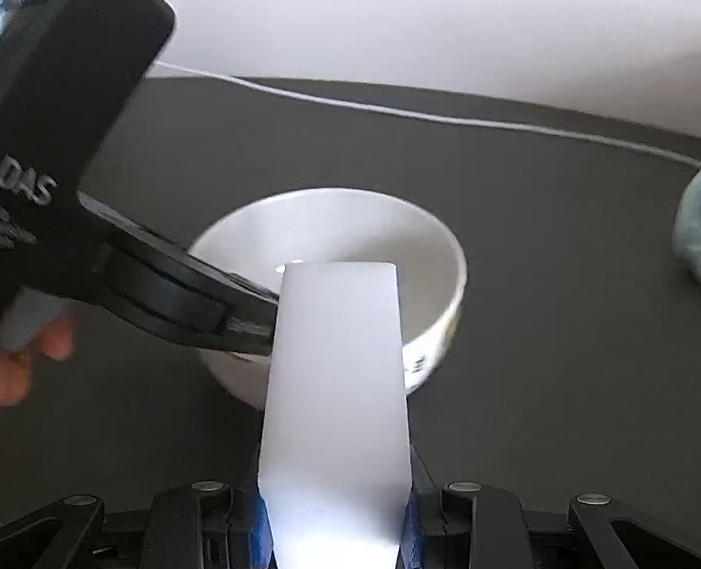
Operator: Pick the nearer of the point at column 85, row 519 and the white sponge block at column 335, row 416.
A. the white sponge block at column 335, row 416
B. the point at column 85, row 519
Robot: B.
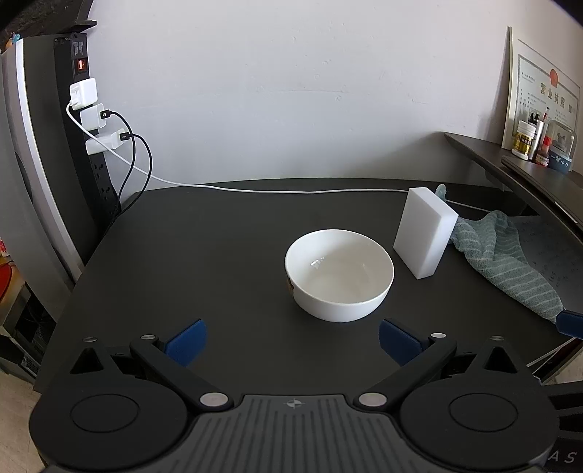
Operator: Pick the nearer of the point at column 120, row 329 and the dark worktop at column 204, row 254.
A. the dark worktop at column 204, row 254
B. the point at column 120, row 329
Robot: B.
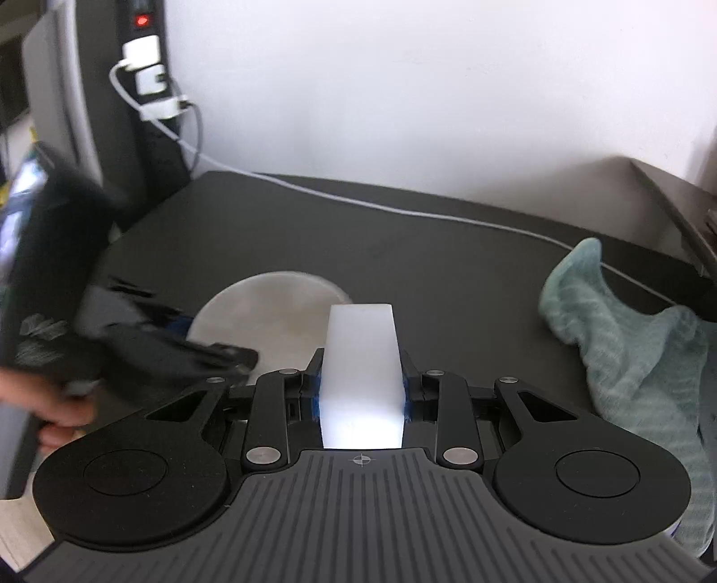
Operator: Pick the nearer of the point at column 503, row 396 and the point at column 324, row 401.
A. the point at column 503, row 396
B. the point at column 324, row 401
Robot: A.
